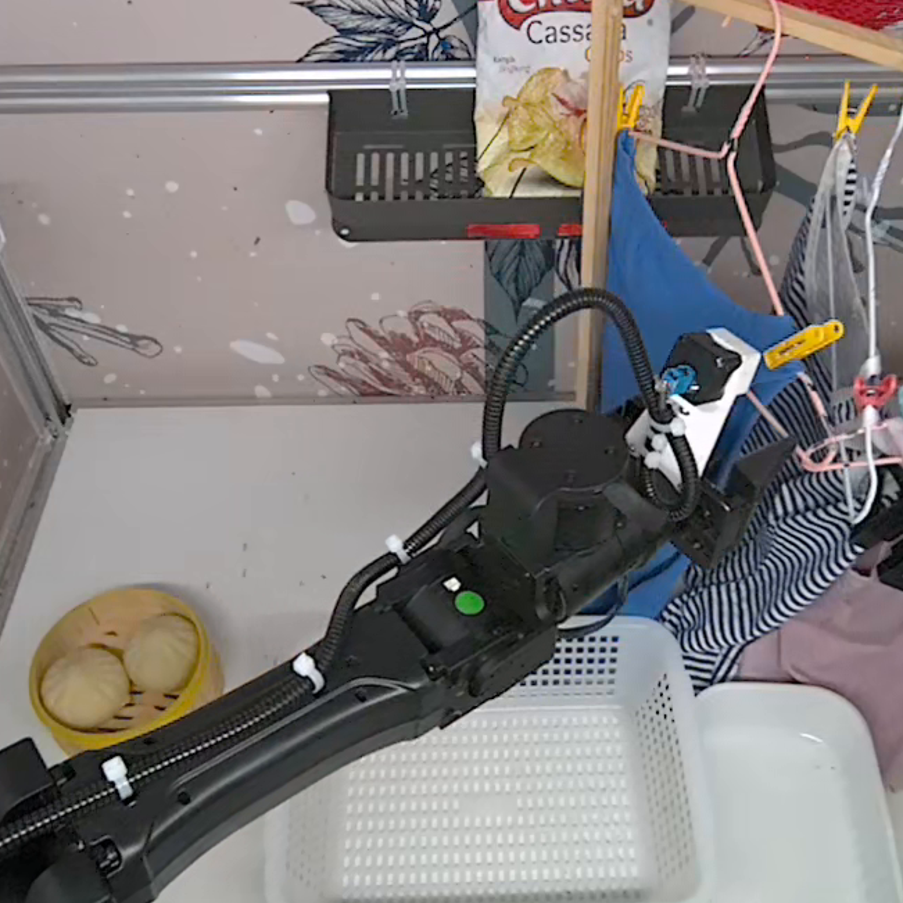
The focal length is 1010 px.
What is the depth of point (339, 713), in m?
0.486
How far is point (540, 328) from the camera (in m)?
0.469
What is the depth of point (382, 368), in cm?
125.8
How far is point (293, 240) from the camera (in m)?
1.120
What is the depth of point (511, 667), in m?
0.536
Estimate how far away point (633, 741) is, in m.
0.947
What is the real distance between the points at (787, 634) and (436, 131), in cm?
58.9
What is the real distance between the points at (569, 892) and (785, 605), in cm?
30.6
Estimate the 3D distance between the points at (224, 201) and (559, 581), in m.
0.714
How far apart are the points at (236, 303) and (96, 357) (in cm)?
19.6
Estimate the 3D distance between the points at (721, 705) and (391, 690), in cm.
48.9
